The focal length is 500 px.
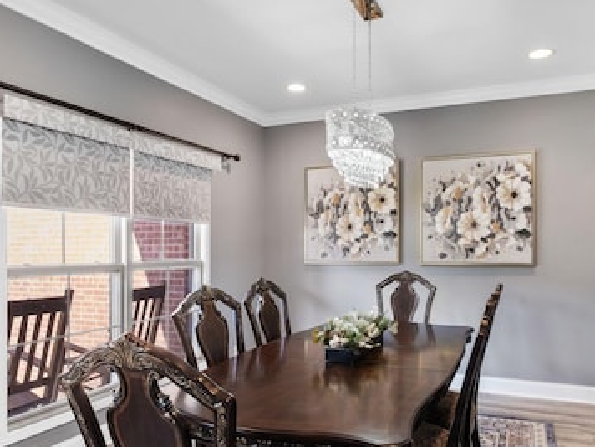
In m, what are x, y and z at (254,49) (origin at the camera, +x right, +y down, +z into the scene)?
(-0.30, -1.24, 3.63)

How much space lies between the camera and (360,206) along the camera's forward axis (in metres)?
4.87

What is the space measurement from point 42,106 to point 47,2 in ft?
1.99

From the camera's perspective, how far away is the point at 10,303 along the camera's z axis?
2915mm

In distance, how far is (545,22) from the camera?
313 cm

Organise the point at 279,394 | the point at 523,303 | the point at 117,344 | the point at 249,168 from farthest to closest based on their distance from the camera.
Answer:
the point at 249,168
the point at 523,303
the point at 279,394
the point at 117,344

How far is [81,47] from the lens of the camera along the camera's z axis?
129 inches

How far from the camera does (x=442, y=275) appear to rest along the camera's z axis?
453 centimetres

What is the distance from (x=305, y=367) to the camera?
2387 millimetres

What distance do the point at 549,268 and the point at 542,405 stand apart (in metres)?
1.14

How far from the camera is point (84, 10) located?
10.2 feet

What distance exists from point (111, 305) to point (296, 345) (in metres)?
1.44

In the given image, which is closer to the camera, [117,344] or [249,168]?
[117,344]

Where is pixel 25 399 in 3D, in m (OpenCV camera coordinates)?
(-1.66, 1.08, 3.07)

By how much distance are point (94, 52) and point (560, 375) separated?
4.38 meters

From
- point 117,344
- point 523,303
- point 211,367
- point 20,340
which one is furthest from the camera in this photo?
point 523,303

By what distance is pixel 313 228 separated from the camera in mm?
5082

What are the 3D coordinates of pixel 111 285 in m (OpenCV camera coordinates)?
(-1.31, 0.44, 3.55)

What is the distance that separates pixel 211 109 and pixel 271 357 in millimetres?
2648

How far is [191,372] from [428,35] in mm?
2968

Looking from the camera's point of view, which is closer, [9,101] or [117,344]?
[117,344]

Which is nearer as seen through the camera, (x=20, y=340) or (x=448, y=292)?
(x=20, y=340)

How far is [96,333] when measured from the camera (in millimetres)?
3405
